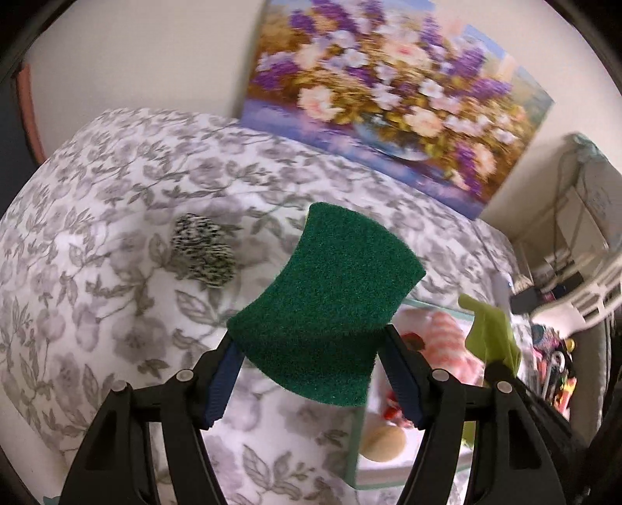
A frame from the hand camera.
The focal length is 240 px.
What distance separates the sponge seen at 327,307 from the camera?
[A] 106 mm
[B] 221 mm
[A] 106 mm
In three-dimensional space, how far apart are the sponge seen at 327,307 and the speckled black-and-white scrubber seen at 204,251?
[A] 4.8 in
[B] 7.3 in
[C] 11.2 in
[B] 7.3 in
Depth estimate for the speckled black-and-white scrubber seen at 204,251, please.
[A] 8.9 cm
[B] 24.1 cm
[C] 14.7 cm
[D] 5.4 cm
[B] 24.1 cm
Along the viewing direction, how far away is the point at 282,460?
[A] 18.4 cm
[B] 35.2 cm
[A] 18.4 cm
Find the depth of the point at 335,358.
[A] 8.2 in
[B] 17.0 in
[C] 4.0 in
[C] 4.0 in
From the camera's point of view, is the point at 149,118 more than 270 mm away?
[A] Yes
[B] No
[A] Yes
